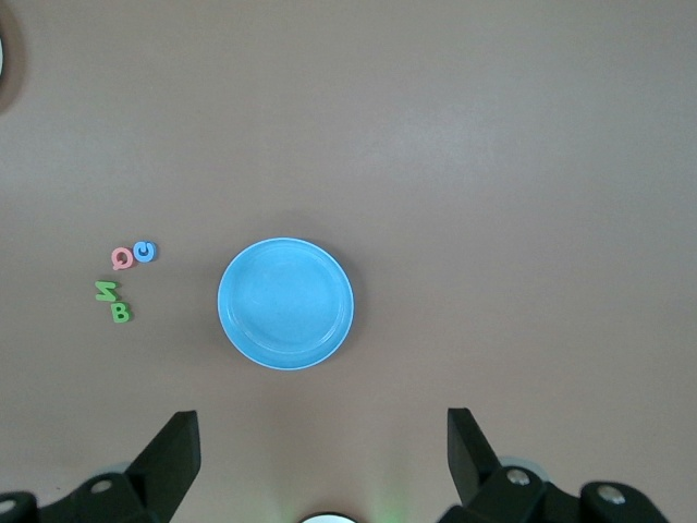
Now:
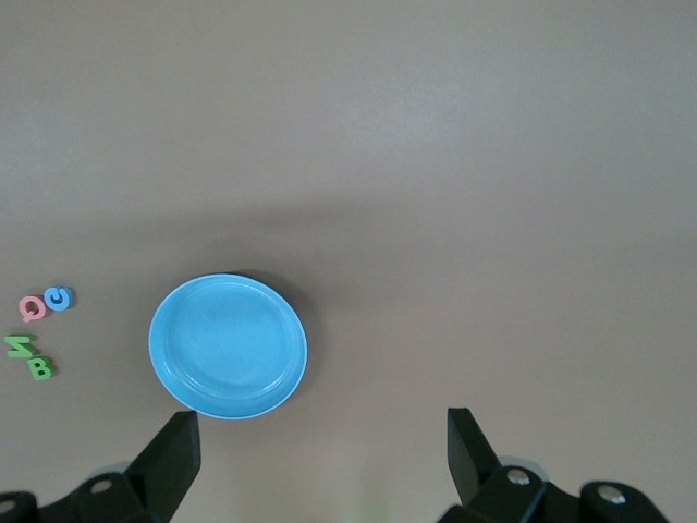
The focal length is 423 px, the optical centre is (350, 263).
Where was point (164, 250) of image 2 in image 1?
[239, 216]
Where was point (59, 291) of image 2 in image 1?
[146, 245]
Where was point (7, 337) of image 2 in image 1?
[97, 282]
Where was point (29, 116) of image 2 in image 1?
[145, 97]
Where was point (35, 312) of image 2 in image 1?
[124, 262]
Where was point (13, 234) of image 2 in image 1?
[116, 194]
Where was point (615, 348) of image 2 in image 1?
[624, 333]
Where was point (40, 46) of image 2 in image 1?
[163, 43]
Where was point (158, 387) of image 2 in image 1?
[218, 337]
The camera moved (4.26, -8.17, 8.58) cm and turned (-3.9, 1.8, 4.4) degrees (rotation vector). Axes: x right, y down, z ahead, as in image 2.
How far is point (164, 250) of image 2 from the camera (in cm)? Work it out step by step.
In image 1: (239, 216)
Lens distortion: small
With the camera's turn undone = (239, 216) rotated by (3.9, -1.8, -4.4) degrees = (219, 195)
Parallax in x = 219 - 164 = 55 px
Pixels from centre = 219 - 350 = -131 px
Depth = (focal length * move right - pixels from centre * move ahead) / parallax = (423 * 4.26 - (-131) * 8.58) / 55 = (1801.98 - (-1123.98)) / 55 = 2925.96 / 55 = 53.2 cm
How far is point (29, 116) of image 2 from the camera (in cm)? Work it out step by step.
In image 1: (145, 97)
Lens distortion: small
With the camera's turn undone = (145, 97) rotated by (3.9, -1.8, -4.4) degrees = (108, 77)
Parallax in x = 108 - 29 = 79 px
Pixels from centre = 108 - 350 = -242 px
Depth = (focal length * move right - pixels from centre * move ahead) / parallax = (423 * 4.26 - (-242) * 8.58) / 79 = (1801.98 - (-2076.36)) / 79 = 3878.34 / 79 = 49.1 cm
